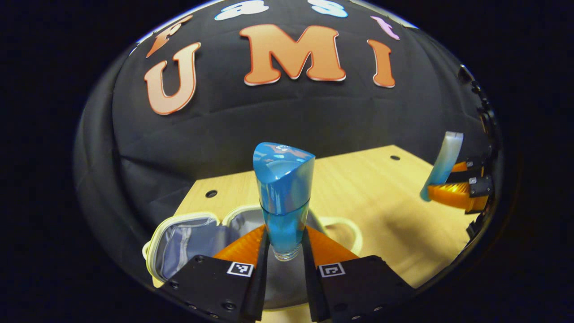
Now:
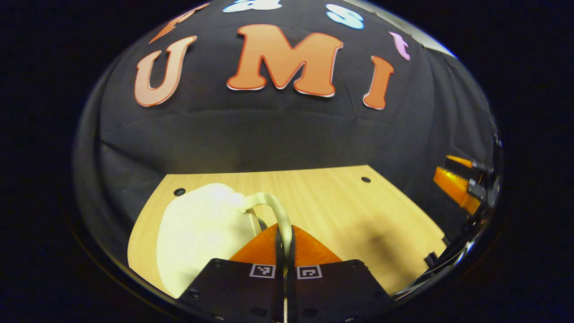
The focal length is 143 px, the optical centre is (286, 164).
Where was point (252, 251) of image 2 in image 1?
on the gripper
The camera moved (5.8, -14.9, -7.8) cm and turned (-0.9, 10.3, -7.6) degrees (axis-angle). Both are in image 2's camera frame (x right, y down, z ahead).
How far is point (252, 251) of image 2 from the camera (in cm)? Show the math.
Match in image 1: it moves with the camera, so can't triangulate
Depth by eye ≈ 8.5 cm
